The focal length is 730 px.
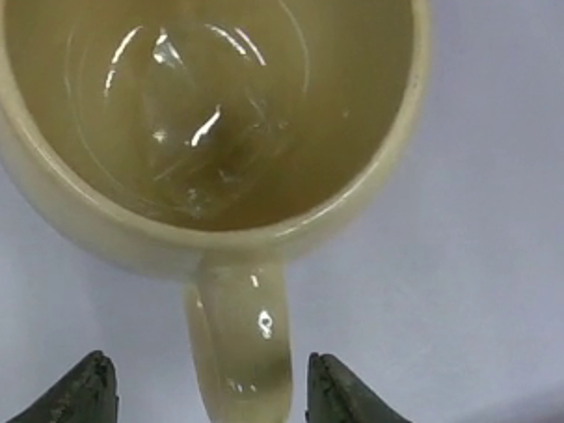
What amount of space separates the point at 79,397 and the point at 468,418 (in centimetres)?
16.2

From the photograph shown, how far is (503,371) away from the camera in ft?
0.795

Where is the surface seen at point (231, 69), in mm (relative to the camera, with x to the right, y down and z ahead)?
(-14, -39, 206)

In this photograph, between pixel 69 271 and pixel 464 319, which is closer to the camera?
pixel 69 271

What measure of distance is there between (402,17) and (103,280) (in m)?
0.120

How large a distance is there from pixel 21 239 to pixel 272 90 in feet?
0.287

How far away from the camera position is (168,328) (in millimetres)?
222

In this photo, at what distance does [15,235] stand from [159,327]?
0.170 feet

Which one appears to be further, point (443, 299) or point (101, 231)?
point (443, 299)

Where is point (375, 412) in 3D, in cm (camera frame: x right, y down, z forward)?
(1.4, 3.1, 11.1)

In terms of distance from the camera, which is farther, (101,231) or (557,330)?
(557,330)

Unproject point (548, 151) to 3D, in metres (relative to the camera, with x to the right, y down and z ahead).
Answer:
(0.086, -0.019, 0.249)

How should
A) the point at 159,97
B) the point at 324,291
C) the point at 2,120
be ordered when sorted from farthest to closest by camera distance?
1. the point at 324,291
2. the point at 159,97
3. the point at 2,120

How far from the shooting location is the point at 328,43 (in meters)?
0.176

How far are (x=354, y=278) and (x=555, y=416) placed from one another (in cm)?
8.2

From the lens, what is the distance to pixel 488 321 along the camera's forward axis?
0.795 ft

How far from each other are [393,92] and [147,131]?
0.261 feet

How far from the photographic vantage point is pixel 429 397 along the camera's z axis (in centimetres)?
23.7

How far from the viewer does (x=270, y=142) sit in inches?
7.99

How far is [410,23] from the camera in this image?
148 mm

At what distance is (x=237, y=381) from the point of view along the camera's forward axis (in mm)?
152

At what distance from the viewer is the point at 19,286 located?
8.42 inches

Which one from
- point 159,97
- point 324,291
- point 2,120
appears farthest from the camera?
point 324,291
